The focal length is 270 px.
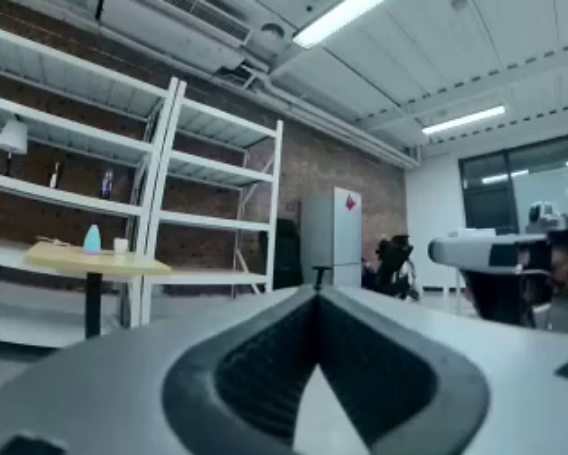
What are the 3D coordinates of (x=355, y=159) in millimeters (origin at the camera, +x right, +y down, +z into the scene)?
(1145, -1082, 4186)

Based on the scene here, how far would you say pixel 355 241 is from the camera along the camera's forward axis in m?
3.119

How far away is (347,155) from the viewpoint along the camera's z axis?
4.076 m

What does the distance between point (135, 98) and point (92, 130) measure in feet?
1.795

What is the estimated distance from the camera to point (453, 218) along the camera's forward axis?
179.07 inches

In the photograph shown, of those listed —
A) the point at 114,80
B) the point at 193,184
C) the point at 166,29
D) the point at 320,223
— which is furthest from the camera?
the point at 320,223

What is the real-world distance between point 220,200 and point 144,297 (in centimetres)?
128.9

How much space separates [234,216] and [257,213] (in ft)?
0.970

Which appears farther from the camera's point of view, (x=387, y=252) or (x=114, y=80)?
(x=387, y=252)

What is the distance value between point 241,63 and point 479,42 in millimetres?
2532

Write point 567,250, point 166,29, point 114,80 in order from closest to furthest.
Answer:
point 567,250, point 114,80, point 166,29

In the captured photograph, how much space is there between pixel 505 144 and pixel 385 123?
8.057 feet

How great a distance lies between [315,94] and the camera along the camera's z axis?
3314mm

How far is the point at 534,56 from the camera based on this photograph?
189.2 cm

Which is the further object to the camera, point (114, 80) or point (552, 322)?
point (114, 80)

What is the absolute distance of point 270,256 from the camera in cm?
230.0

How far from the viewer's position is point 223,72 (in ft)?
8.425

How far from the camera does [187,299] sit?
2.484 metres

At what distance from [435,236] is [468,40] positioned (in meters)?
3.680

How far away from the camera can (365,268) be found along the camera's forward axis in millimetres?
3906

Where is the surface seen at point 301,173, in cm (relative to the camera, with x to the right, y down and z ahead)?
(21.2, -68.2, 342.6)

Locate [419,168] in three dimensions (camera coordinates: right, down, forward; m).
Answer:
(2.792, -1.135, 5.065)

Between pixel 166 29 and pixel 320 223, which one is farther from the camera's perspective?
pixel 320 223
